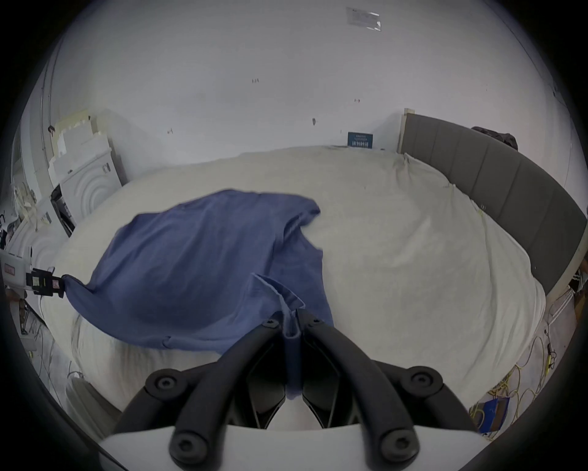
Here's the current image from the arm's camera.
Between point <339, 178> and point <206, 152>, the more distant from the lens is point <206, 152>.
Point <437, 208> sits 42.4 cm from the camera.
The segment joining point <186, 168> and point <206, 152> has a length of 19.1 cm.
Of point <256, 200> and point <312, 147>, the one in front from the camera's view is point <256, 200>.
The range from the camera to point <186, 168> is 90.3 cm.
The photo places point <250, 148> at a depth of 101.5 cm.
